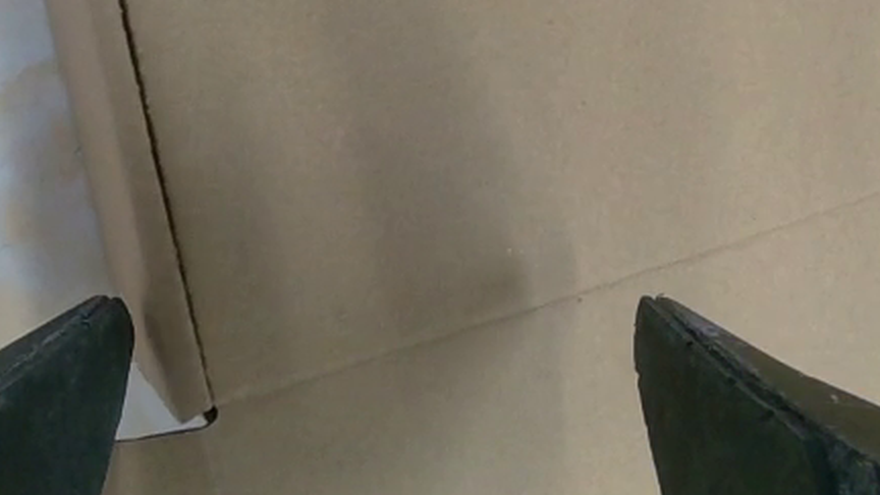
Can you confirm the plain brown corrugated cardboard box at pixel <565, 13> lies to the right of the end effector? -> yes
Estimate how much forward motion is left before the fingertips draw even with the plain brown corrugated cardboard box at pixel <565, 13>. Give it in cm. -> 5.2 centimeters
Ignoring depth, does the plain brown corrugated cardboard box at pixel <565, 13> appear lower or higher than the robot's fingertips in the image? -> higher
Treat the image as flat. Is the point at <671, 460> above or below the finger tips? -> below
